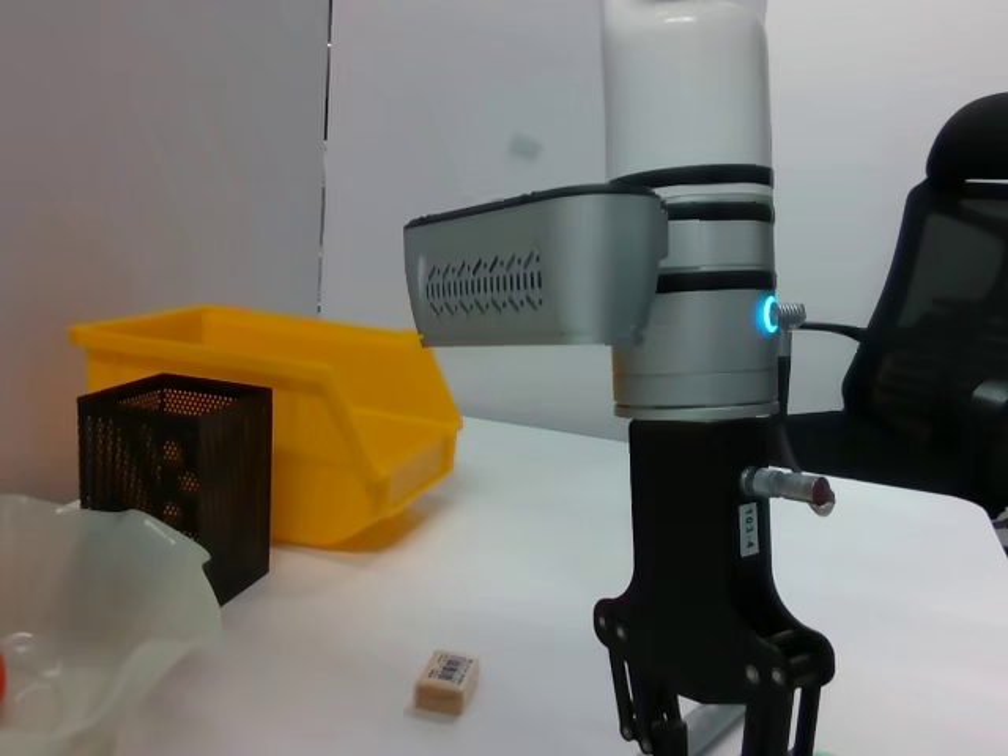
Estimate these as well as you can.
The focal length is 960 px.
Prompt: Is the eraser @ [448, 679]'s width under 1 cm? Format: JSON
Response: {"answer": false}

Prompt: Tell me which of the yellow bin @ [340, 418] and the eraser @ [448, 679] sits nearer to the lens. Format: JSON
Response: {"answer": "eraser"}

